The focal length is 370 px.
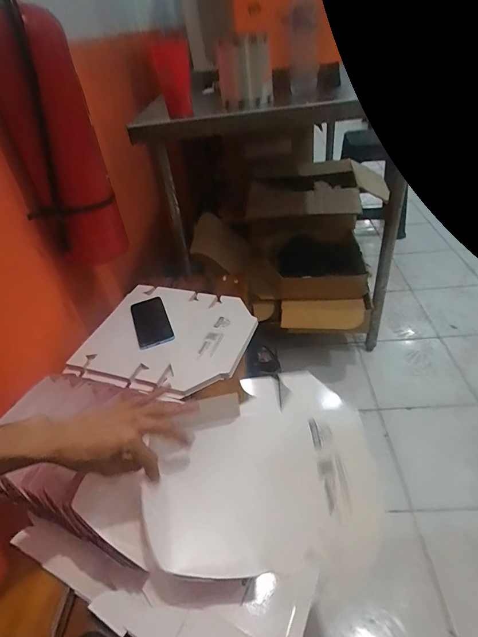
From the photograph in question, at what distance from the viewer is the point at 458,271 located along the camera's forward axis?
1603 millimetres

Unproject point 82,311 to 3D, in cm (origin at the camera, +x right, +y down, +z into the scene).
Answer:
(-44.7, -1.9, 104.3)

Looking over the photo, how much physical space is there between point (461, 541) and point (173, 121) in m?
1.159

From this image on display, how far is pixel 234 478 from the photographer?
500 mm

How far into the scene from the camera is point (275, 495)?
1.609 ft

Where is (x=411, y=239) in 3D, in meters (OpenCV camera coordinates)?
(0.845, -0.385, 1.788)

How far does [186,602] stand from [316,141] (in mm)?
1675

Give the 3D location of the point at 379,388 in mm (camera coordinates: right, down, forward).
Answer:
(453, 225, 1182)

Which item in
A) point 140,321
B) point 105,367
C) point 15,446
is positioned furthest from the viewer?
point 140,321

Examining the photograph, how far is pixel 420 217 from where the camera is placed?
1.963m

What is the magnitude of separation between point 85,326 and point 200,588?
813mm

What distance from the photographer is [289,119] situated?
4.973 feet

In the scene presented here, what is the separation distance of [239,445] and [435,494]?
71.0cm

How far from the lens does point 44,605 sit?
441mm

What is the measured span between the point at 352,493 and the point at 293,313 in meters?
0.694

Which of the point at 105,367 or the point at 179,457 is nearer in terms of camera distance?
the point at 179,457

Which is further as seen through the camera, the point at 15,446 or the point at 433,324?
the point at 433,324

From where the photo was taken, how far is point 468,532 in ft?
2.742

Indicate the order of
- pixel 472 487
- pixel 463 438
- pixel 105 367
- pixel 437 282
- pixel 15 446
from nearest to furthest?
pixel 15 446 → pixel 105 367 → pixel 472 487 → pixel 463 438 → pixel 437 282

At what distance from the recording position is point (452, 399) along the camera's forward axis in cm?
113.3

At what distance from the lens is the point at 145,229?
116.4 centimetres

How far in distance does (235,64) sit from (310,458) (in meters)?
0.794

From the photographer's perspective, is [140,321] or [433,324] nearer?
[140,321]
